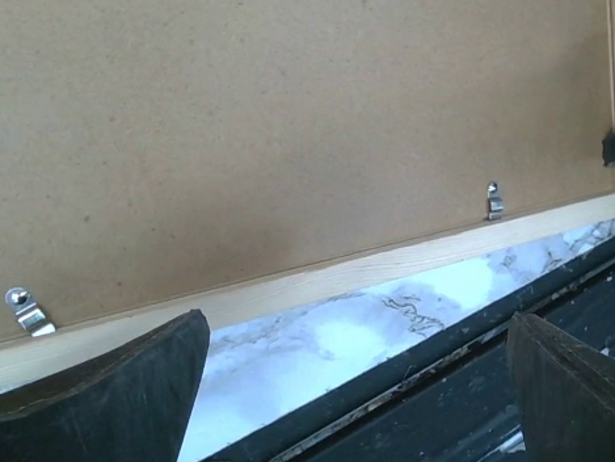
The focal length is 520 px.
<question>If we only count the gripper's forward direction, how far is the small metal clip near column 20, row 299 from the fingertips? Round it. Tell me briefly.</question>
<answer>3 cm from the fingertips.</answer>
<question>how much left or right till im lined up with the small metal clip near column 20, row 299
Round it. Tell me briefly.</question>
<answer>Probably 13 cm left.</answer>
